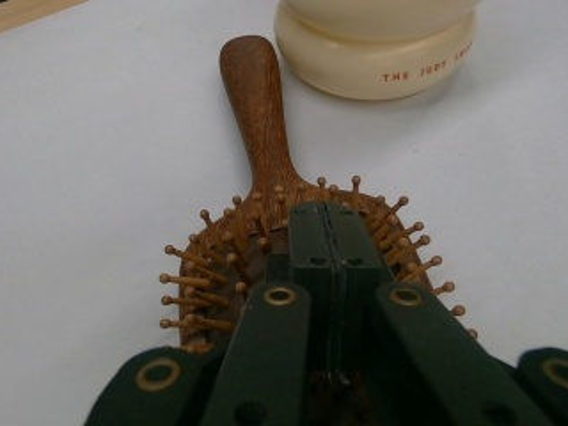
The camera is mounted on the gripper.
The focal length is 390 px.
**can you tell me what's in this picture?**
a dark green gripper is over a wooden paddle brush with its bristles facing up, and a cream-coloured rounded object with red lettering is partly in view behind it.

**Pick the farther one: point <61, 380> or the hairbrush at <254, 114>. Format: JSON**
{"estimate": "hairbrush at <254, 114>"}

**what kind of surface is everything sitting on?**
it's all on a plain, pale whitish surface.

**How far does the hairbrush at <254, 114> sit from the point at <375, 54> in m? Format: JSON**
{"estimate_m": 0.059}

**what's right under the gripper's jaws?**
a wooden hairbrush is under the gripper's jaws.

